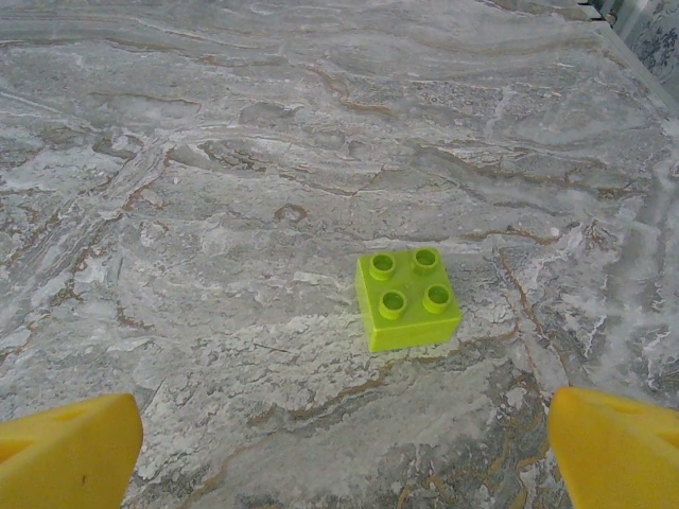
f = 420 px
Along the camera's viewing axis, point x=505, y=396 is 149 mm out.
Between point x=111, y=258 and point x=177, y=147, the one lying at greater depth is point x=177, y=147.
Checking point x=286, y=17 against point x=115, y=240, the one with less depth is point x=115, y=240.
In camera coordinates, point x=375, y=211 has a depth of 198 mm.
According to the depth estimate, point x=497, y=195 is 208 mm from the camera.
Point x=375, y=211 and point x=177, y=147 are 111 mm apart.
